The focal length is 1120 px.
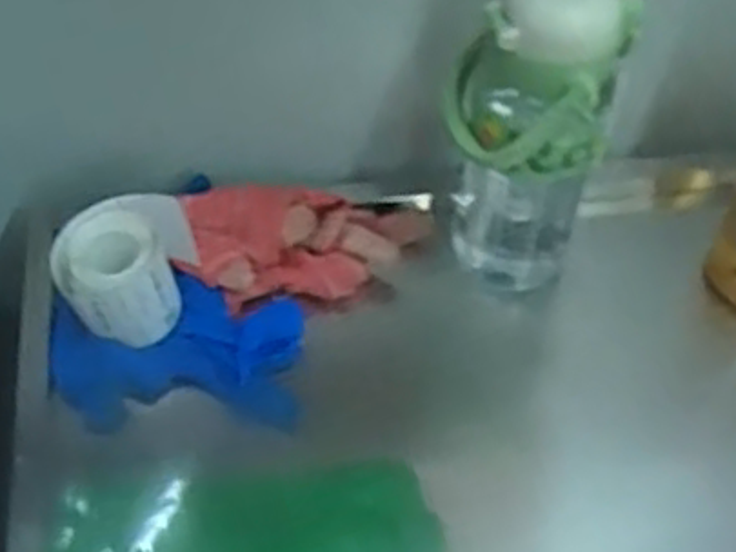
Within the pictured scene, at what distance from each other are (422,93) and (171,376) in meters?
0.27

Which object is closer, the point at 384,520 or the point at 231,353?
the point at 384,520

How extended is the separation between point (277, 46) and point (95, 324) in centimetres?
22.7

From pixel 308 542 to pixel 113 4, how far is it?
35.9 centimetres

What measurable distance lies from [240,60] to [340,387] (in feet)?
0.90

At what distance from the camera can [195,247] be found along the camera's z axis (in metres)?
0.73

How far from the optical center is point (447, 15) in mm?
722

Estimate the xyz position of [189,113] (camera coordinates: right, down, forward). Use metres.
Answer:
(-0.132, -0.121, 0.825)

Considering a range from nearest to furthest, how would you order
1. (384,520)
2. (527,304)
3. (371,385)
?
(384,520), (527,304), (371,385)

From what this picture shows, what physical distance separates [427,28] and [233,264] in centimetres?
19.8

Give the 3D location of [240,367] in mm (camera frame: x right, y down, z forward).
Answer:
(-79, 57, 689)

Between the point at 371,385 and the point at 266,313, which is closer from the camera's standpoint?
the point at 266,313

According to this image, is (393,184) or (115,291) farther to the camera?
(393,184)

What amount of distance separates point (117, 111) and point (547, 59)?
362 millimetres

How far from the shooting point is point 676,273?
2.498ft

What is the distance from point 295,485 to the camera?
25.17 inches

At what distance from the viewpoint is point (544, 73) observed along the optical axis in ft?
1.96

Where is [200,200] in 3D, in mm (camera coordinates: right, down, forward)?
(-112, -51, 745)

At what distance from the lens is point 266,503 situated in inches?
24.89

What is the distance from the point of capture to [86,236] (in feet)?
2.26

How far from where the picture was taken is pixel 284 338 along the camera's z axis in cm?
70.1

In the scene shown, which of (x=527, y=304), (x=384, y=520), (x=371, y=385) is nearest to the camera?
(x=384, y=520)

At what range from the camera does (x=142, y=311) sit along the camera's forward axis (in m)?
0.69
